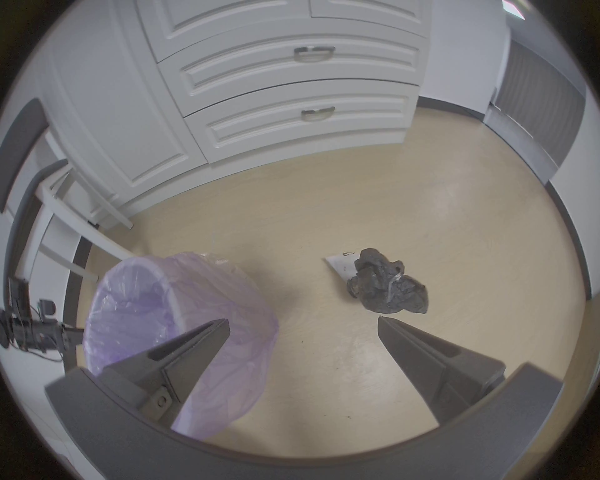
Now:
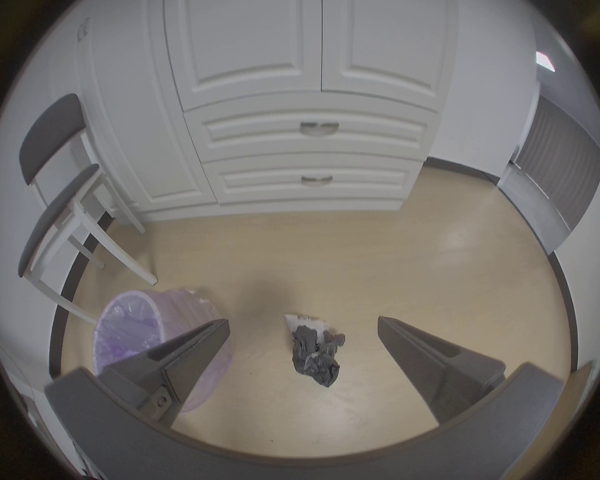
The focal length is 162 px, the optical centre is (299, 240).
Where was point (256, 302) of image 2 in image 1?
[283, 255]
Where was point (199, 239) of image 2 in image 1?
[196, 210]
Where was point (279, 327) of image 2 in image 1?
[321, 276]
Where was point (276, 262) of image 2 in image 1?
[294, 207]
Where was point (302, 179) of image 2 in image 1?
[302, 114]
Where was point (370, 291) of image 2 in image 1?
[404, 216]
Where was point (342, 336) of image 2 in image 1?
[398, 262]
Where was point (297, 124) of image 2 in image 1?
[290, 52]
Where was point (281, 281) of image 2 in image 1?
[306, 225]
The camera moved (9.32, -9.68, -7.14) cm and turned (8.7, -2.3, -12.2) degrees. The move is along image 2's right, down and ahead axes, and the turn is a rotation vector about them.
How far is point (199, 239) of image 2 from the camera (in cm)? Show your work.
Same point in image 1: (196, 210)
Lens distortion: too large to triangulate
Depth by eye: about 60.8 cm
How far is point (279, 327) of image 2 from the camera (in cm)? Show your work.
Same point in image 1: (321, 276)
Lens distortion: too large to triangulate
Depth by eye: about 40.6 cm
